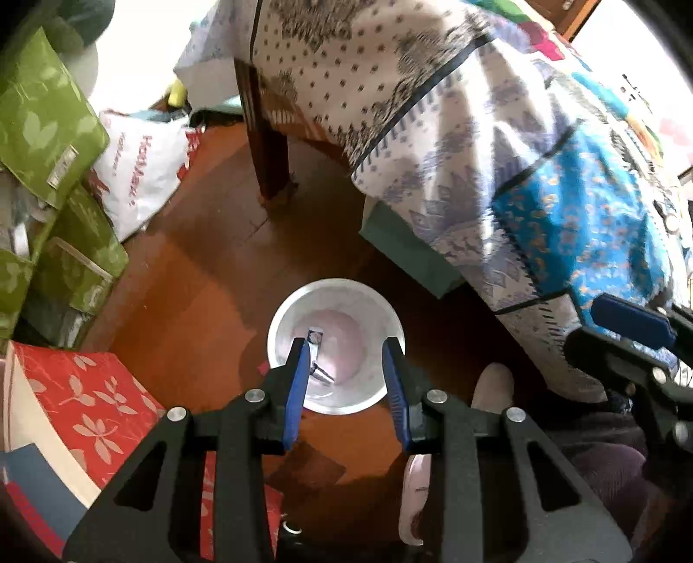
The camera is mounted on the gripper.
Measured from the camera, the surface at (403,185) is 21 centimeters away.
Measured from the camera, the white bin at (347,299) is 41 centimeters away.
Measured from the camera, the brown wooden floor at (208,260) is 53 centimeters away.
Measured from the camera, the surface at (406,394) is 8 centimeters away.
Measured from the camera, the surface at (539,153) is 16 centimeters away.
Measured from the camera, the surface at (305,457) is 45 centimeters away.
